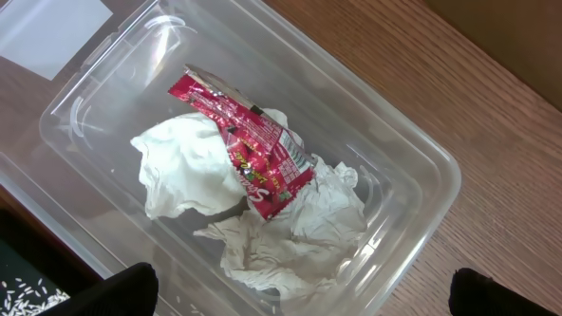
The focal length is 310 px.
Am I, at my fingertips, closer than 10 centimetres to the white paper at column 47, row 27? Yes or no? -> no
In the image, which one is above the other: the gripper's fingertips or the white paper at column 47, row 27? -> the white paper at column 47, row 27
